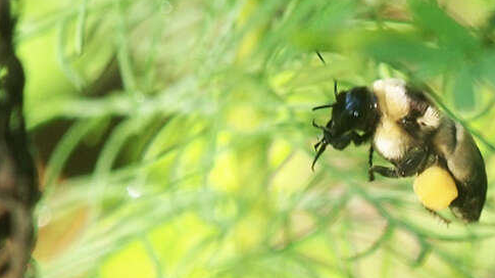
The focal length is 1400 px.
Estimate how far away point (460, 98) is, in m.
0.087
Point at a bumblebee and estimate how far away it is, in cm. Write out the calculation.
Location: (410, 144)
Endpoints: (335, 95), (486, 193)
Size in the image = √((486 − 335)² + (193 − 95)²) = 180 px
Physical size ≈ 1.7 cm
Depth = focal length × physical size ÷ size in the image = 1400 × 1.7 ÷ 180 = 13.2 cm
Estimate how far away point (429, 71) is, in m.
0.087
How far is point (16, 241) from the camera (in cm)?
14.1
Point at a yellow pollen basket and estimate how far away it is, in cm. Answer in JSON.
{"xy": [435, 188], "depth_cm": 12.8}
